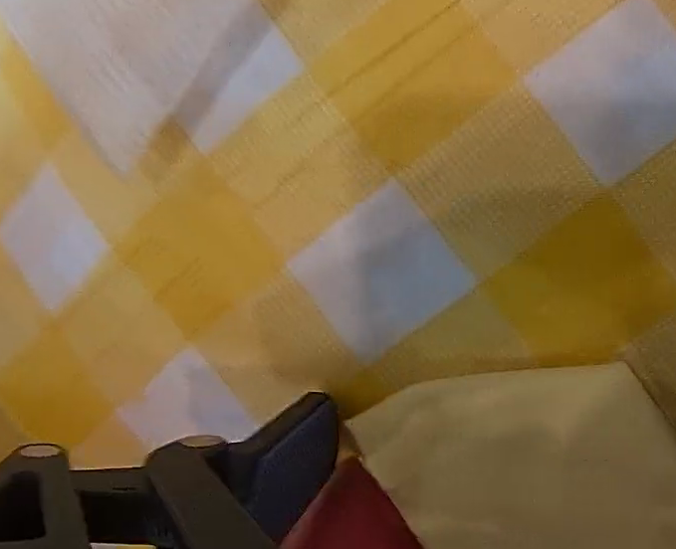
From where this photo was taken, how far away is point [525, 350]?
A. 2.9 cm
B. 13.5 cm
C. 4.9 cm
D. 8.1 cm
B
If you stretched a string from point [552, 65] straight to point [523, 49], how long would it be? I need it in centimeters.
0.6 cm.
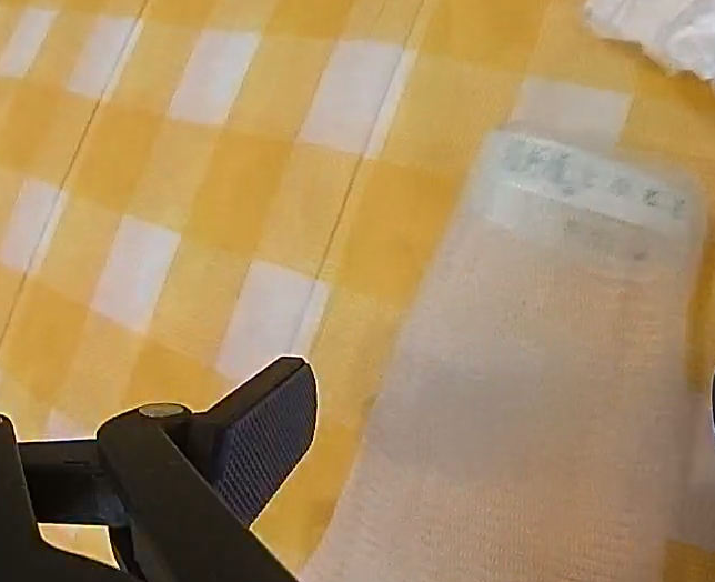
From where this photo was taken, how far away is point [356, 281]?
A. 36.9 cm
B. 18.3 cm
B
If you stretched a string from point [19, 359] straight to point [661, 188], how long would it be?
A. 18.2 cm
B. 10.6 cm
A
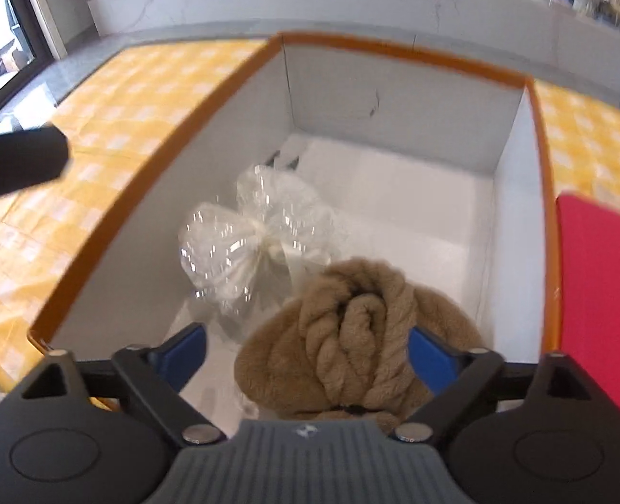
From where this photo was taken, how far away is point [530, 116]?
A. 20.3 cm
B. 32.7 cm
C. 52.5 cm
A
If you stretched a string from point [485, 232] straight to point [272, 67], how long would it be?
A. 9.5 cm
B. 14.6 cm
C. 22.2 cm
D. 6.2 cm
C
